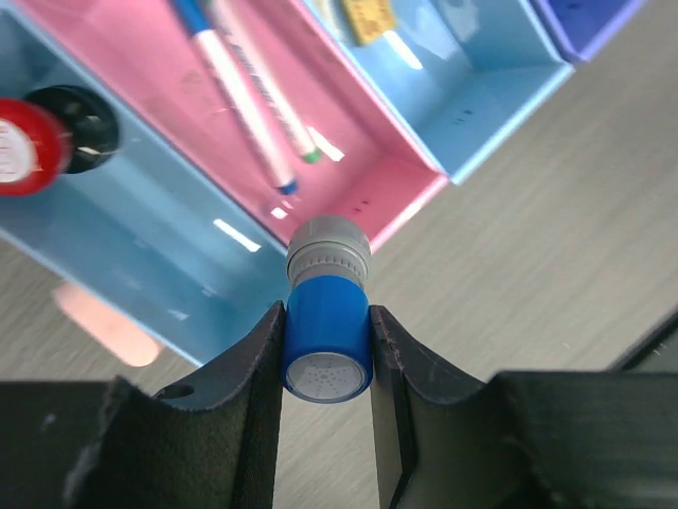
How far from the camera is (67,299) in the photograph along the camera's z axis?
0.219 metres

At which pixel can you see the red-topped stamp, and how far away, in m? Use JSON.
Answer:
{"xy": [23, 143], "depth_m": 0.148}

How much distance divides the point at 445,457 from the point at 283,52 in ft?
0.723

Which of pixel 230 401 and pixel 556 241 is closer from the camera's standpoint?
pixel 230 401

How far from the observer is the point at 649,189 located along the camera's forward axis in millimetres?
313

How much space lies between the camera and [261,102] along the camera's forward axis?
0.224m

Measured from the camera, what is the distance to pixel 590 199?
30.5cm

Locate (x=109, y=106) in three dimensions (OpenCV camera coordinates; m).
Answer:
(-0.118, -0.077, 0.211)

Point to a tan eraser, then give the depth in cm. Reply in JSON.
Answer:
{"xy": [366, 16], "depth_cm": 21.4}

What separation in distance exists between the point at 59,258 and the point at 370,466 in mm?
290

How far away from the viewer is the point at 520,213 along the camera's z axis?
0.970ft

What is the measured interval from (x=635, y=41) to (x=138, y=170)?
0.320m

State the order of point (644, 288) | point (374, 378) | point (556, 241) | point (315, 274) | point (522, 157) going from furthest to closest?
1. point (644, 288)
2. point (556, 241)
3. point (522, 157)
4. point (315, 274)
5. point (374, 378)

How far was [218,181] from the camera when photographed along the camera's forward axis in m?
0.176

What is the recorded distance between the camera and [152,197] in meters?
0.236

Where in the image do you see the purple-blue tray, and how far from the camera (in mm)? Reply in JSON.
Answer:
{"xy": [588, 16], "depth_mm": 197}

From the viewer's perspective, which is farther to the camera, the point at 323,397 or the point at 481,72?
the point at 481,72

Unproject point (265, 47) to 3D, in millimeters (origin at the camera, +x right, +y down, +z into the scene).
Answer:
(-40, -111, 220)

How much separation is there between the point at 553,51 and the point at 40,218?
24.4 cm

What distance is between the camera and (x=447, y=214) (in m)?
0.284
